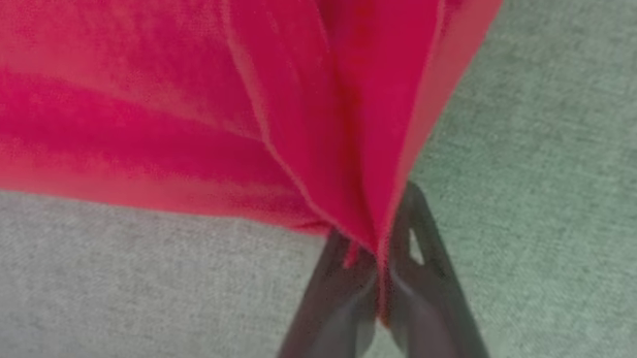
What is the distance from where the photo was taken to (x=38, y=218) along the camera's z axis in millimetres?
119

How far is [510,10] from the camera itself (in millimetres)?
79

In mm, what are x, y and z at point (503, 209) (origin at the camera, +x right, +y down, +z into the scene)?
(36, 6, 97)

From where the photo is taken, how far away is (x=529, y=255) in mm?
101

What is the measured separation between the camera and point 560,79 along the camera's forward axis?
84 millimetres

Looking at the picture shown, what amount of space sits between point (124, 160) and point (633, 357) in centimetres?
11.2

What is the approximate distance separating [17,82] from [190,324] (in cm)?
6.6

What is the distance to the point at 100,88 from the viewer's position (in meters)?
0.09

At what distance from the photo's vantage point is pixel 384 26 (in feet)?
0.26

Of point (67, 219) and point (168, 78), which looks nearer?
point (168, 78)

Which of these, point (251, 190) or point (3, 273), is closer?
point (251, 190)

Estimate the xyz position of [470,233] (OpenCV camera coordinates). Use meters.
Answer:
(0.030, 0.011, 0.101)

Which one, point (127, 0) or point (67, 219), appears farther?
point (67, 219)

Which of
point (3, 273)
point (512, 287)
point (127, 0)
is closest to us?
point (127, 0)

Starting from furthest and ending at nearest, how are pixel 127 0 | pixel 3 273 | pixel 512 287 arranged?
pixel 3 273 > pixel 512 287 > pixel 127 0

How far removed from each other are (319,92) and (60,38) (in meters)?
0.04

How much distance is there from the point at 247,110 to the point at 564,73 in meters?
0.06

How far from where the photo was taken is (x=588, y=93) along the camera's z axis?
84 mm

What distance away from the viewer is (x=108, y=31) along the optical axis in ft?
0.28

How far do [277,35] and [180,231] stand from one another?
5.2 cm

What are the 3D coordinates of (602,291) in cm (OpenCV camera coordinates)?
(5.8, 2.3, 10.2)

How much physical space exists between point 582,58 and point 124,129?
84mm

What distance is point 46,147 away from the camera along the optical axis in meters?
0.10
